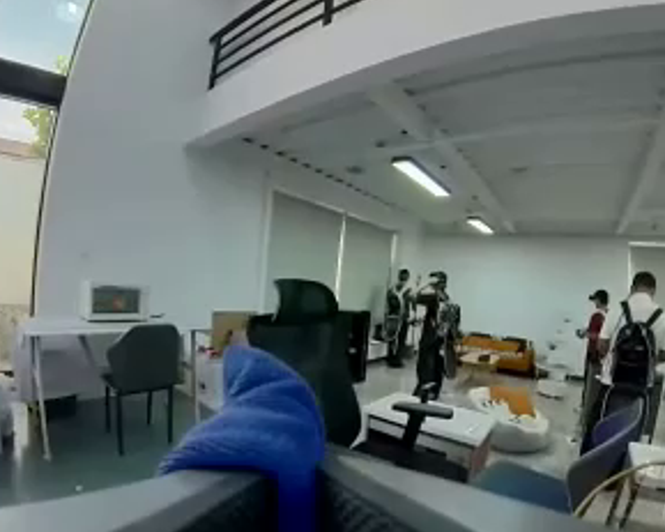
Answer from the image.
<question>What is the distance between the camera and pixel (x=21, y=162)? Use feet. No need to be exact. Leave out the unit.</question>
<answer>7</answer>
<question>Work out how far pixel (x=380, y=201) is from the camera's viewpoint. Use feet. No need to be exact. Leave out the unit.</question>
<answer>19</answer>
<question>Guess how far pixel (x=408, y=282) is from the lens. Use feet. No need to be exact. Leave out the unit.</question>
<answer>18</answer>
